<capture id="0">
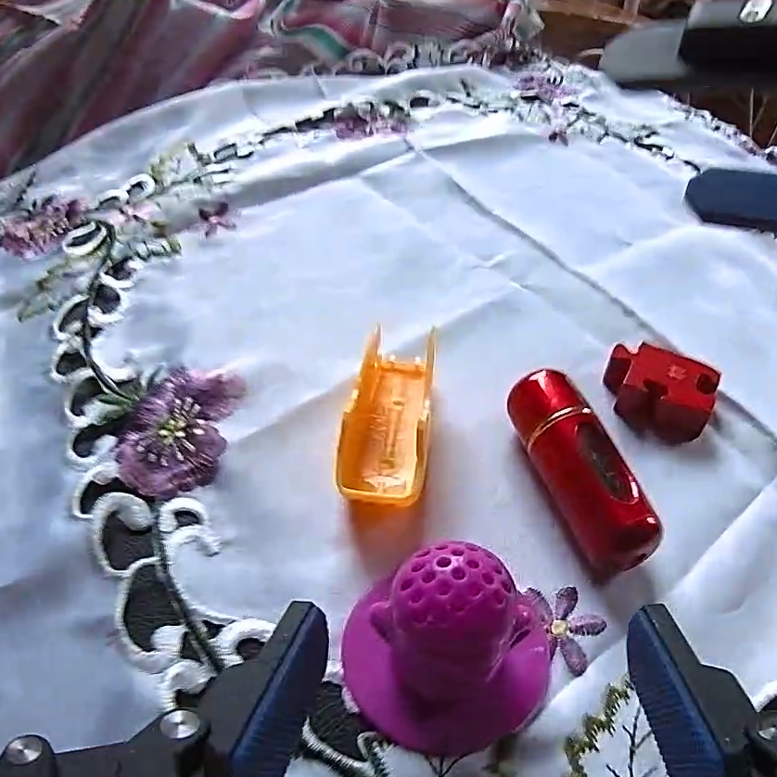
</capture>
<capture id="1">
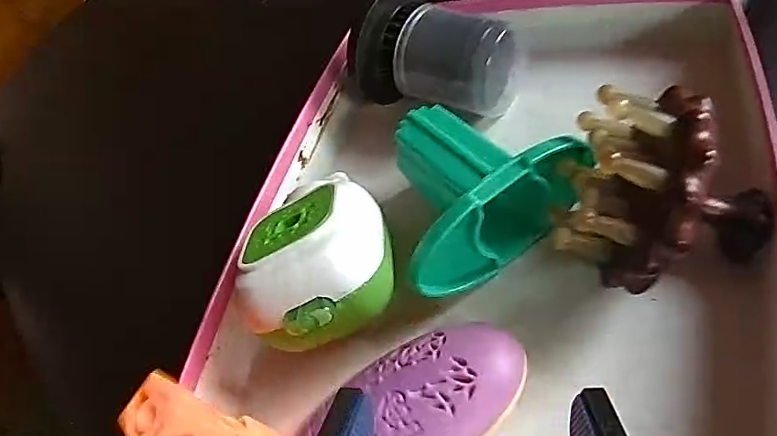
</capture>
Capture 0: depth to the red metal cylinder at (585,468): 17.1 cm.
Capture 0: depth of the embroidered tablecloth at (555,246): 28.5 cm.
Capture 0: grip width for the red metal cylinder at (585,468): 2.7 cm.
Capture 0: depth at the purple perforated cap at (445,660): 11.8 cm.
